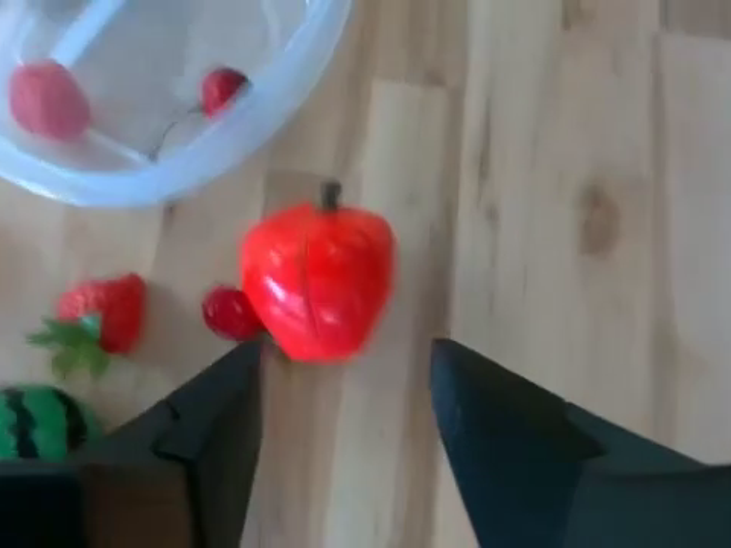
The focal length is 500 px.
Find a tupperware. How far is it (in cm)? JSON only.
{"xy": [277, 92], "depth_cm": 22.8}
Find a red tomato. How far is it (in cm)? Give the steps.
Location: (317, 282)
Edges: (260, 321), (390, 228)
Apparent span = √((390 − 260)² + (321 − 228)²) = 160 px
True span ≈ 5.8 cm
Depth = focal length × true span ÷ apparent span = 500 × 5.8 ÷ 160 = 18.1 cm
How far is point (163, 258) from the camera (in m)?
0.21
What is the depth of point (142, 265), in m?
0.21
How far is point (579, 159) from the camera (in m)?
0.23
